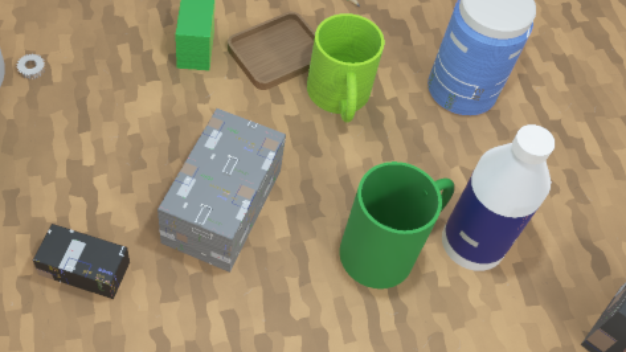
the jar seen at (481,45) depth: 79 cm
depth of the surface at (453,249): 78 cm
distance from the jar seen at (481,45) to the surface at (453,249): 20 cm
